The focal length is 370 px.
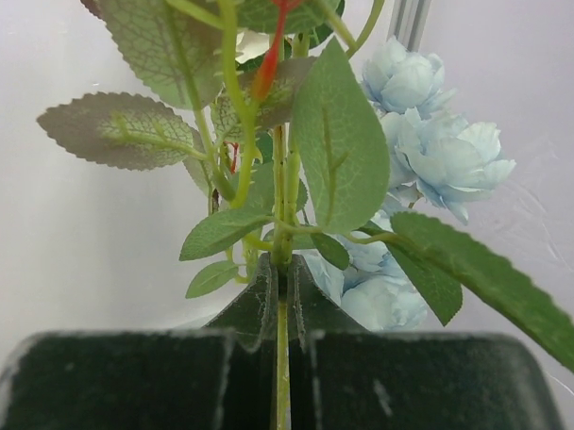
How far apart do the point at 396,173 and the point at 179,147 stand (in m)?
0.124

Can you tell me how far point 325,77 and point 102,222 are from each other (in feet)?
1.401

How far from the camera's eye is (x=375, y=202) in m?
0.099

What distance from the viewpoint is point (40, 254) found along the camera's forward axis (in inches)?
17.12

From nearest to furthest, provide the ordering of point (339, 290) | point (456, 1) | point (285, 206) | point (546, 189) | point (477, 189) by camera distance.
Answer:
1. point (285, 206)
2. point (477, 189)
3. point (339, 290)
4. point (546, 189)
5. point (456, 1)

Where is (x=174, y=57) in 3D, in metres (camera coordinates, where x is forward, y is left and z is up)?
(0.091, 0.028, 0.039)

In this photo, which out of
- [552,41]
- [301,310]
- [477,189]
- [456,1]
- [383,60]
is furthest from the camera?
[456,1]

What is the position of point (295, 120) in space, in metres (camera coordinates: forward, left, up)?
(0.101, -0.002, 0.026)

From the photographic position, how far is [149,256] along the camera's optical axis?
0.506 m

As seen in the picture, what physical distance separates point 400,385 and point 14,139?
434mm

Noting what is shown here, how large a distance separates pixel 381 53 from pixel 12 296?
0.497 metres

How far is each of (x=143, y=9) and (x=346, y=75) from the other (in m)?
0.049

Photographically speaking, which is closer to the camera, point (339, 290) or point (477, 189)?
point (477, 189)

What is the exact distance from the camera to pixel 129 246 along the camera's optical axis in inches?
19.03

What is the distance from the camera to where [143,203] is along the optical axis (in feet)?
1.495

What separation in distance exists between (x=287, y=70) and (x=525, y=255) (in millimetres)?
393

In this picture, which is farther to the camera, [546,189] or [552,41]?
[546,189]

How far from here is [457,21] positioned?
0.401 meters

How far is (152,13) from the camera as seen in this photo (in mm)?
83

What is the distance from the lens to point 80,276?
477 mm

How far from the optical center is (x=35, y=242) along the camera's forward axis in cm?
42.5

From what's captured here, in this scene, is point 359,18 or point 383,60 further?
point 359,18

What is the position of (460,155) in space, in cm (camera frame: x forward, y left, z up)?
(16.3, -7.7, 2.7)
